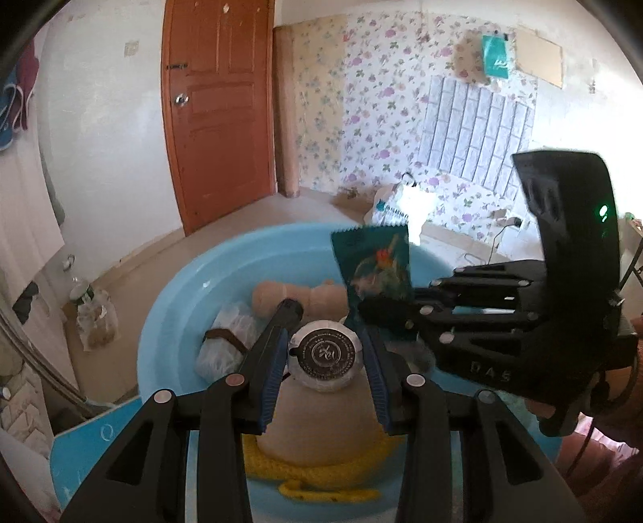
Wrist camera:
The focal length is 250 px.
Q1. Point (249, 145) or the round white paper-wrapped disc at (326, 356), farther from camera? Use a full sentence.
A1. Of point (249, 145) and the round white paper-wrapped disc at (326, 356), the one farther from the camera is point (249, 145).

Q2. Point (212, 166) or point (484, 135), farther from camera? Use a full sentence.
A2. Of point (212, 166) and point (484, 135), the one farther from the camera is point (212, 166).

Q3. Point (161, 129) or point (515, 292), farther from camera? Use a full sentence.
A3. Of point (161, 129) and point (515, 292), the one farther from the camera is point (161, 129).

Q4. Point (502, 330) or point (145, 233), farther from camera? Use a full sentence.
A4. Of point (502, 330) and point (145, 233), the one farther from the camera is point (145, 233).

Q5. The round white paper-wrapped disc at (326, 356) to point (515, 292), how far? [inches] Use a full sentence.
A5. The distance separating the round white paper-wrapped disc at (326, 356) and point (515, 292) is roughly 5 inches.

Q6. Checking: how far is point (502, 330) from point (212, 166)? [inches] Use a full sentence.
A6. The vector from point (502, 330) to point (212, 166) has a length of 67 inches.

